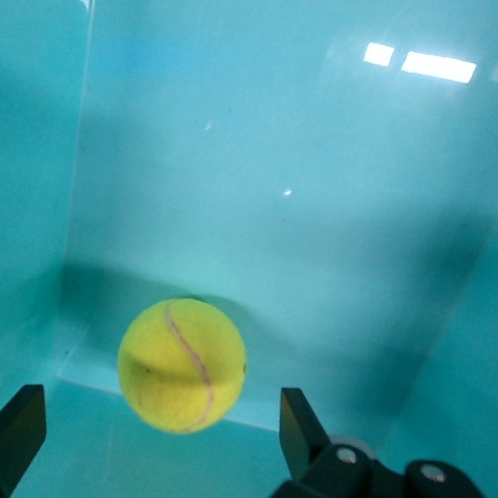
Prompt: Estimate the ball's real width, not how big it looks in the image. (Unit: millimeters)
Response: The width across the ball works out to 62 mm.

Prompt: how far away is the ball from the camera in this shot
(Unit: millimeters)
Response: The image puts the ball at a depth of 177 mm.

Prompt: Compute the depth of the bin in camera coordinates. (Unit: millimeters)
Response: Measured from the camera, the bin is 156 mm away.

